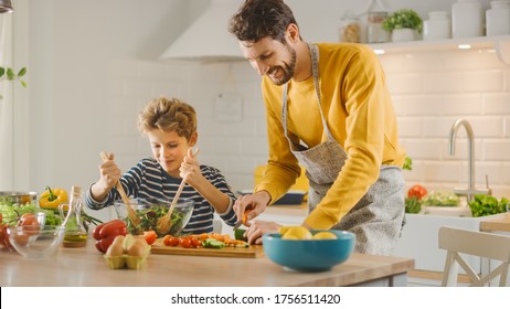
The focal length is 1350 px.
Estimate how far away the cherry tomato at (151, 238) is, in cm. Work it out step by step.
Edges: (150, 230), (150, 245)
Physical size ≈ 4.2 cm
Apparent size = 245 − 230 = 15 px
Distance from the camera = focal length × physical size ÷ apparent size = 1350 × 4.2 ÷ 15 = 378.0 cm
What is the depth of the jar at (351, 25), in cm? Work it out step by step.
Edges: (350, 12), (350, 42)
Physical size ≈ 16.2 cm
Apparent size = 42 − 12 = 30 px
Distance from the camera = focal length × physical size ÷ apparent size = 1350 × 16.2 ÷ 30 = 729.0 cm
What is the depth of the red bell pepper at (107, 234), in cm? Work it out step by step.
Edges: (95, 246), (124, 221)
Physical size ≈ 10.7 cm
Apparent size = √((124 − 95)² + (246 − 221)²) = 38 px
Distance from the camera = focal length × physical size ÷ apparent size = 1350 × 10.7 ÷ 38 = 380.1 cm
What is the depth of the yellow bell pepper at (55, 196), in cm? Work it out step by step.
Edges: (38, 198), (68, 198)
Physical size ≈ 10.8 cm
Apparent size = 68 − 38 = 30 px
Distance from the camera = focal length × physical size ÷ apparent size = 1350 × 10.8 ÷ 30 = 486.0 cm
